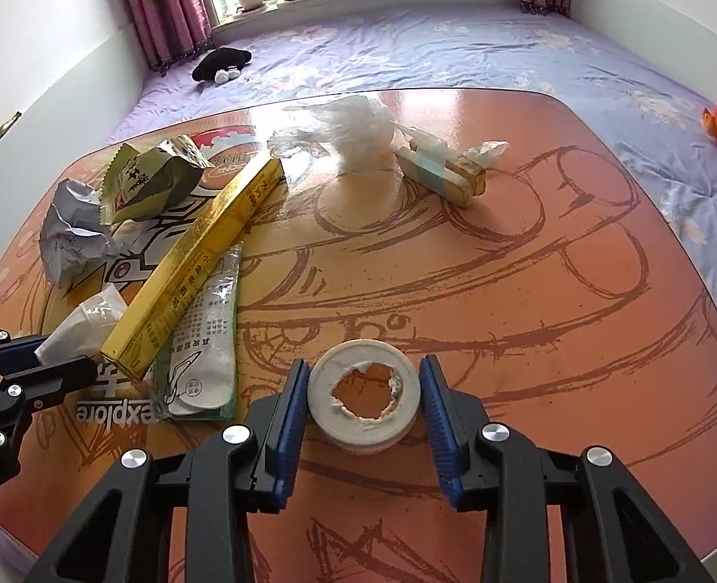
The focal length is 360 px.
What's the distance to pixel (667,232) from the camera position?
15.8 centimetres.

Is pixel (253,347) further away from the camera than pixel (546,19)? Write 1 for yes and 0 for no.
0

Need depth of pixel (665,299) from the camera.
13.3 centimetres.

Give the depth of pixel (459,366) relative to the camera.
13.1 centimetres.

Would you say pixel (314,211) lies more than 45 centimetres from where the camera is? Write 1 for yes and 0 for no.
0

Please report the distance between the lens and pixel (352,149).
19.7 centimetres.

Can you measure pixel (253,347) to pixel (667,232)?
24.8 centimetres.

